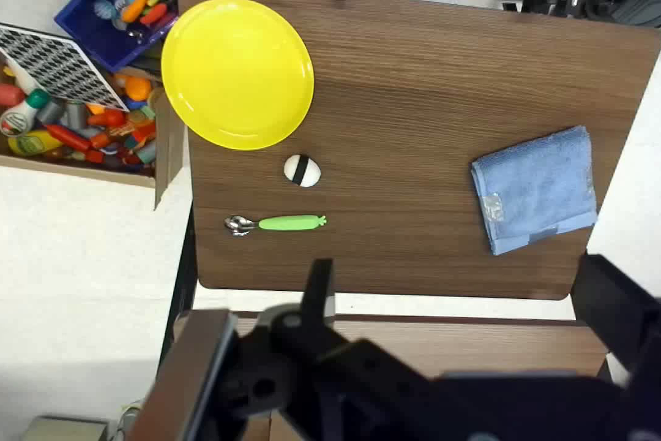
Width across the folded blue towel located at (535, 188), please. Answer: approximately 17.1 cm
Estimate depth: the green-handled utensil located at (291, 222). Answer: approximately 66.1 cm
Depth to the folded blue towel located at (535, 188), please. Answer: approximately 65.5 cm
